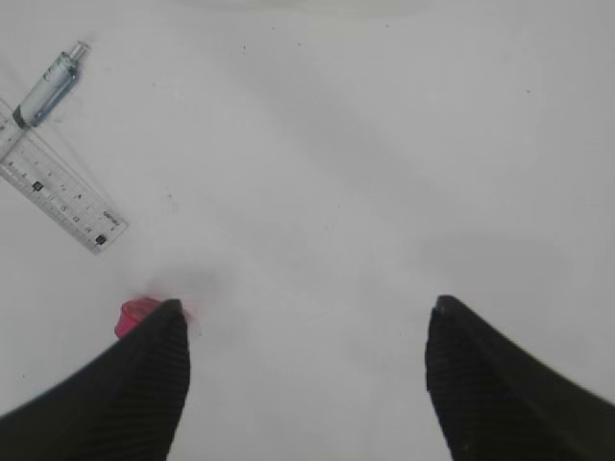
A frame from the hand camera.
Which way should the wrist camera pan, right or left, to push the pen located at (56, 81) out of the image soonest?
Right
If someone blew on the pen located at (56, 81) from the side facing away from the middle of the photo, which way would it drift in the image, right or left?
Right
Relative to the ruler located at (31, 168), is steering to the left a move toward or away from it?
Toward
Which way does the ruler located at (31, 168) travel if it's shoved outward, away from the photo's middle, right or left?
Left
